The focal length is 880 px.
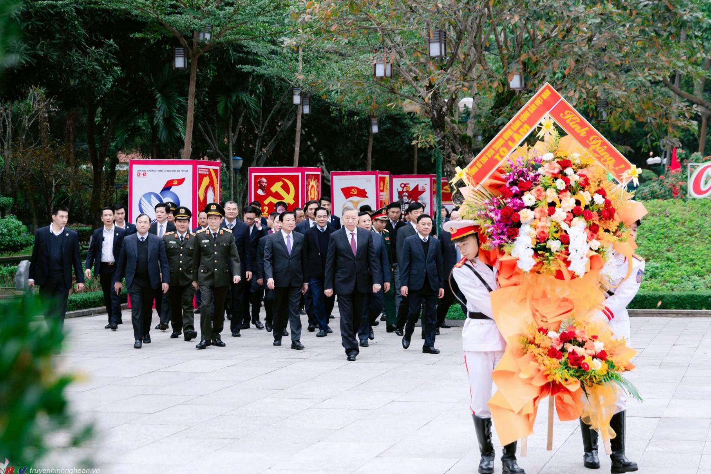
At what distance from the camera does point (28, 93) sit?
25241 millimetres

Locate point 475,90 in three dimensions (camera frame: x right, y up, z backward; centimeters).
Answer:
(209, 254, -1523)

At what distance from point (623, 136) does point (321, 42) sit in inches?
1142

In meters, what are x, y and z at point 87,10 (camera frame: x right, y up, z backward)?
(-6.77, 5.72, -22.23)

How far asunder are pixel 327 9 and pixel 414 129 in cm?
1367

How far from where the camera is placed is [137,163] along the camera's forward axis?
52.7ft

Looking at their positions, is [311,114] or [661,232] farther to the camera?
[311,114]

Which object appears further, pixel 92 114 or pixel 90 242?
pixel 92 114

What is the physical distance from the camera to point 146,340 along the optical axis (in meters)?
12.1

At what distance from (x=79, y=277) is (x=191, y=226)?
4433 mm

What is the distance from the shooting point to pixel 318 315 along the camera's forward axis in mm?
13093

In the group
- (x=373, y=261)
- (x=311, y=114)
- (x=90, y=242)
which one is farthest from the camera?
(x=311, y=114)

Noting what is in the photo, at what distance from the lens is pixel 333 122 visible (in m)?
36.6

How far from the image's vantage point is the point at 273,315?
1192cm

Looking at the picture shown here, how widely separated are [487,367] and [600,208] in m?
1.22

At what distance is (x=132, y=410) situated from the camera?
24.6 ft

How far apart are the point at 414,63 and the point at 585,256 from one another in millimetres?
12960

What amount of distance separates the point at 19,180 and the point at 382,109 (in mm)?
15418

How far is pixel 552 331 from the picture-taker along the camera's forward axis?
5.34m

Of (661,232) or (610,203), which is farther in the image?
(661,232)

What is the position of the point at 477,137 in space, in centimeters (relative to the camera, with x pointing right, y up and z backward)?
(368, 300, -2651)

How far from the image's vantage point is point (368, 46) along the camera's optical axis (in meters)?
17.0

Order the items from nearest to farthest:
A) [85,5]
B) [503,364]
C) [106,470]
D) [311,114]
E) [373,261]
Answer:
[106,470] → [503,364] → [373,261] → [85,5] → [311,114]
